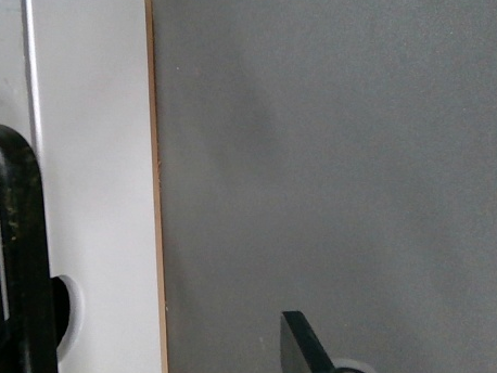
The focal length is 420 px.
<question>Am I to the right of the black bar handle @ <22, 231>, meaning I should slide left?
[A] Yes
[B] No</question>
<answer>[A]</answer>
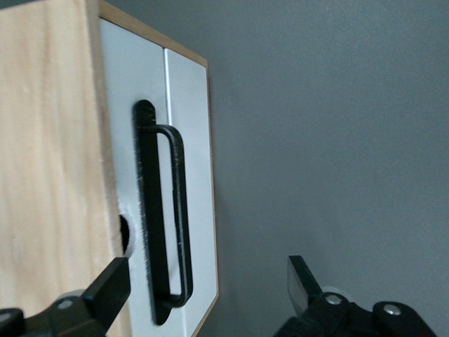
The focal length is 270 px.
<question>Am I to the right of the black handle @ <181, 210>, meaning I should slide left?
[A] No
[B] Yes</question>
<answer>[B]</answer>
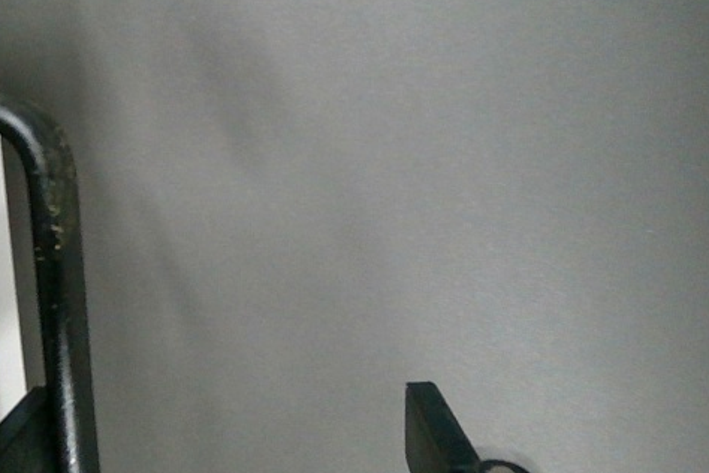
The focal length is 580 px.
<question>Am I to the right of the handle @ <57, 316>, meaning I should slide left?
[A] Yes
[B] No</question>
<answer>[A]</answer>
